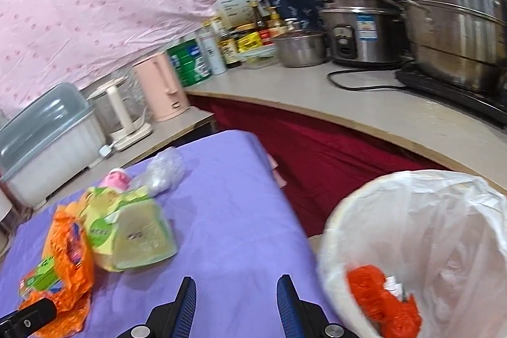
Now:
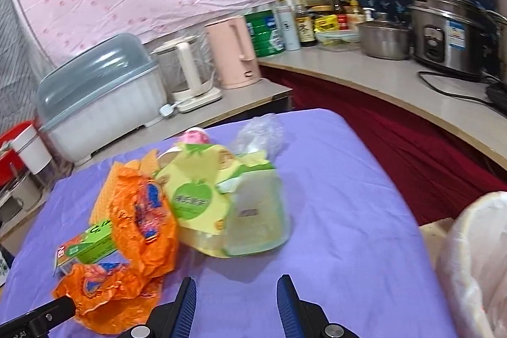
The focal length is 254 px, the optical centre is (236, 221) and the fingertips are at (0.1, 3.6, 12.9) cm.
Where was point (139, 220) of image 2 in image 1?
[70, 251]
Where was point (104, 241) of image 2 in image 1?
[51, 272]
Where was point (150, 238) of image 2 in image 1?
[78, 264]
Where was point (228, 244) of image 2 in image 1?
[116, 260]
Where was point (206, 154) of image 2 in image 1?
[103, 195]
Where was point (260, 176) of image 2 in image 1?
[139, 206]
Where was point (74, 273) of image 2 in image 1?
[31, 299]
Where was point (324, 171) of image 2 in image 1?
[215, 189]
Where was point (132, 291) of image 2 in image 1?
[67, 305]
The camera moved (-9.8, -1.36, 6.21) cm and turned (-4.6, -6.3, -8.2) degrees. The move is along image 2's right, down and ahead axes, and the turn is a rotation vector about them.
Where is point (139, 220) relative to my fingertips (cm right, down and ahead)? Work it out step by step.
Match in image 1: (70, 251)
Lens distortion: too large to triangulate
Estimated depth ~ 26.9 cm
Right of the camera ~ -10.8 cm
Down from the camera ~ -0.1 cm
From the fingertips = (right, down, depth) - fingertips = (-10.8, -0.1, 26.9) - (0.1, 3.6, 12.9) = (-10.9, -3.7, 14.0) cm
Would closing now pinch that exact spot? no
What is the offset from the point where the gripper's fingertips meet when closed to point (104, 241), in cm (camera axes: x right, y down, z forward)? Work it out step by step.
Match in image 1: (51, 272)
Lens distortion: too large to triangulate
Estimated depth ~ 30.2 cm
Right of the camera ~ -17.4 cm
Down from the camera ~ 2.7 cm
From the fingertips = (right, down, depth) - fingertips = (-17.4, 2.7, 30.2) - (0.1, 3.6, 12.9) = (-17.5, -0.9, 17.3) cm
Would closing now pinch that exact spot? no
